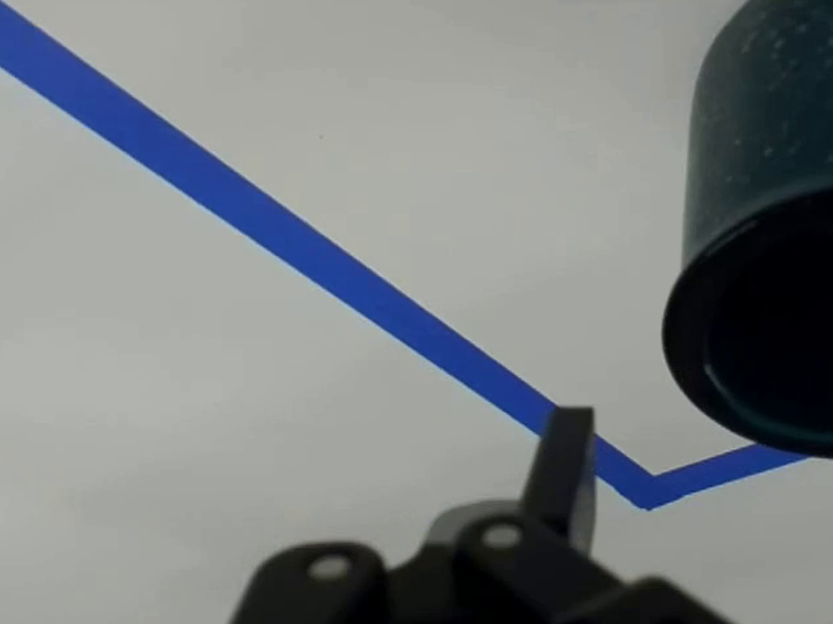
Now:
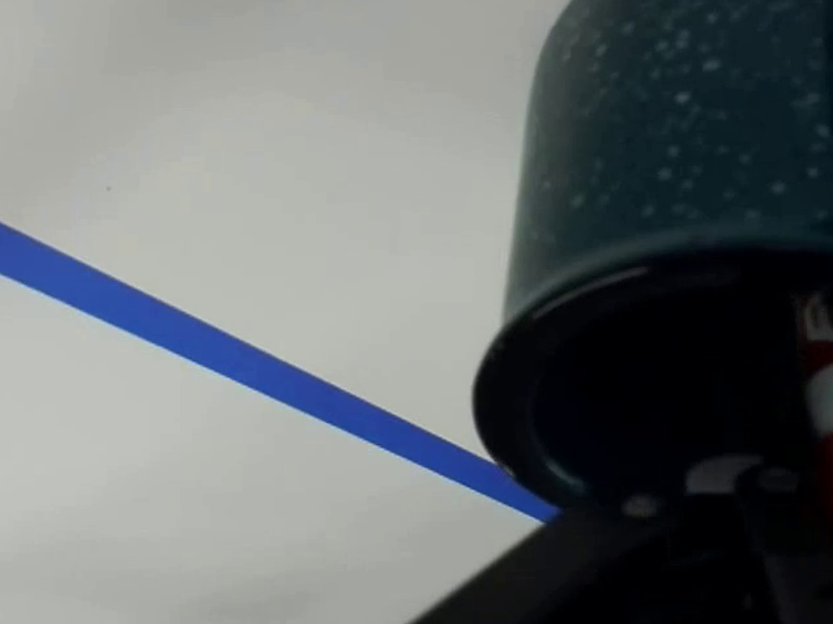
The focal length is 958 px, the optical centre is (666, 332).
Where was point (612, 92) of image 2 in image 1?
[792, 73]
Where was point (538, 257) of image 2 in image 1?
[733, 193]
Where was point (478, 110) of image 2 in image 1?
[643, 93]
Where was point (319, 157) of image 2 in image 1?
[502, 123]
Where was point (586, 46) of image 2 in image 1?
[763, 40]
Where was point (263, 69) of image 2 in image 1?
[477, 45]
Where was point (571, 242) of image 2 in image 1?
[765, 180]
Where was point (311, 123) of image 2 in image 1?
[503, 93]
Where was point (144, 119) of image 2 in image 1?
[368, 79]
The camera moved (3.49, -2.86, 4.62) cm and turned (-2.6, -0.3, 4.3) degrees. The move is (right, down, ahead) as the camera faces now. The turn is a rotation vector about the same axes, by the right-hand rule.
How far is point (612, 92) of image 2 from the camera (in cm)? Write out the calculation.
In image 1: (792, 73)
Lens distortion: small
Without the rotation = (792, 73) rotated by (2.6, 0.3, -4.3) degrees = (777, 16)
Disparity in x = 777 − 612 = 165 px
Pixels from centre = 777 − 666 = 111 px
Depth = (focal length × move right − pixels from centre × move ahead) / disparity = (958 × 3.49 − 111 × 4.62) / 165 = (3343.42 − 512.82) / 165 = 2830.6 / 165 = 17.2 cm
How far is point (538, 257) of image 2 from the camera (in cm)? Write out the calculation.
In image 1: (733, 193)
Lens distortion: small
Without the rotation = (733, 193) rotated by (2.6, 0.3, -4.3) degrees = (726, 143)
Disparity in x = 726 − 538 = 188 px
Pixels from centre = 726 − 666 = 60 px
Depth = (focal length × move right − pixels from centre × move ahead) / disparity = (958 × 3.49 − 60 × 4.62) / 188 = (3343.42 − 277.2) / 188 = 3066.22 / 188 = 16.3 cm
